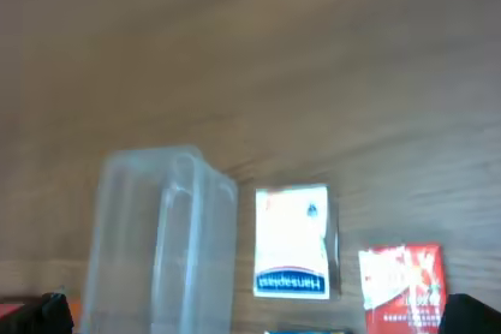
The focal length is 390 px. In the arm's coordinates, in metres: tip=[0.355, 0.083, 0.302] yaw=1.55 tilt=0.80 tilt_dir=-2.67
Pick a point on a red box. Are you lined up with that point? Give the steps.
Red box: at (401, 269)
Spot straight below the gripper: (394, 286)
Offset right in the picture ≈ 0.008 m
Offset up in the picture ≈ 0.014 m
Picture right, in the arm's axes = (cos(yaw), sin(yaw)) = (cos(1.55), sin(1.55)) = (0.021, 1.000)
Picture up, in the arm's axes = (-sin(yaw), cos(yaw)) = (-1.000, 0.021)
Move = offset right * picture right + offset up * picture up = 0.008 * (0.021, 1.000) + 0.014 * (-1.000, 0.021) = (-0.014, 0.008) m
Target = tip + move = (0.355, 0.083) + (-0.014, 0.008) = (0.341, 0.091) m
Length of the move = sqrt((-0.014)^2 + 0.008^2) = 0.016 m
Lined up (within 0.02 m)? 0.016 < 0.02, so yes
